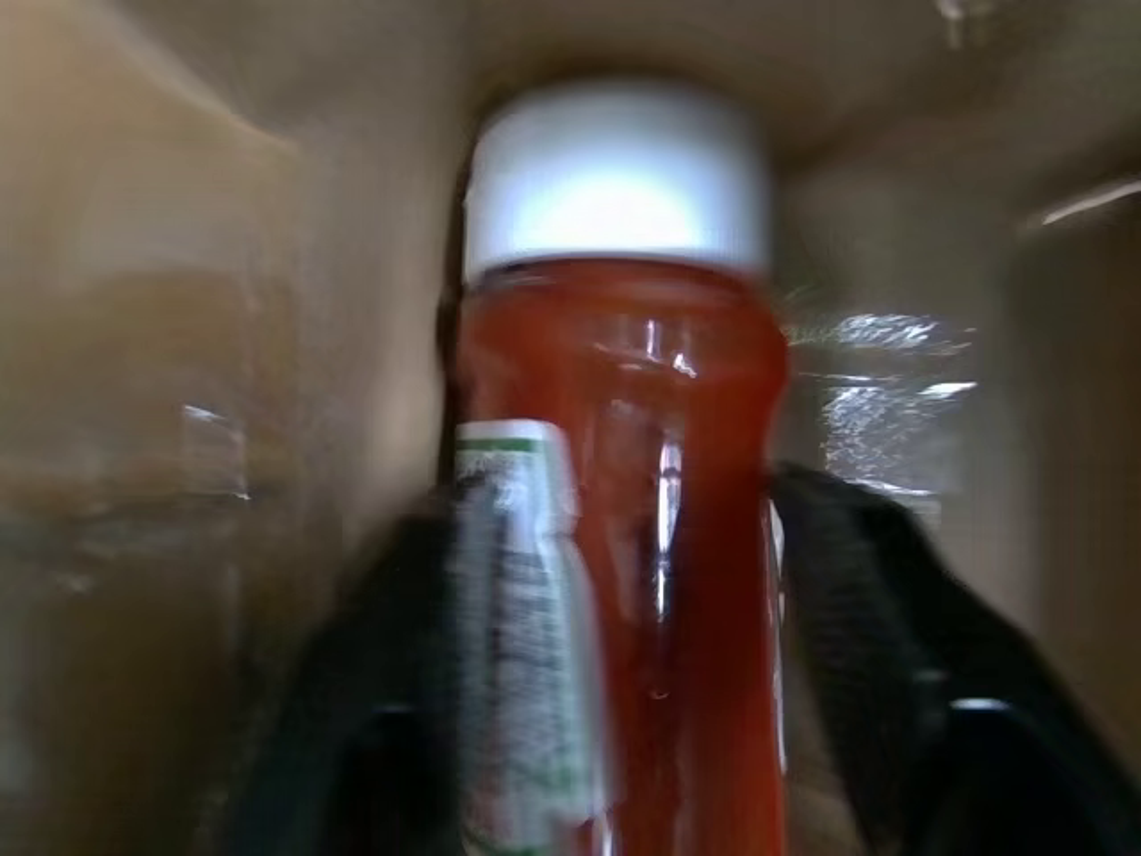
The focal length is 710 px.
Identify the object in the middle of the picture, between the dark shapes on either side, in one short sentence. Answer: It is a red bottle with a white cap.
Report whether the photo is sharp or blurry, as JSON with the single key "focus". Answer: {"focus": "blurry"}
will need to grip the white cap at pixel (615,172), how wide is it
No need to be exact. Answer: 24mm
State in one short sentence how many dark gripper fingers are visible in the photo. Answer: Two dark gripper fingers are visible.
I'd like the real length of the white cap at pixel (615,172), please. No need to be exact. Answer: 43mm
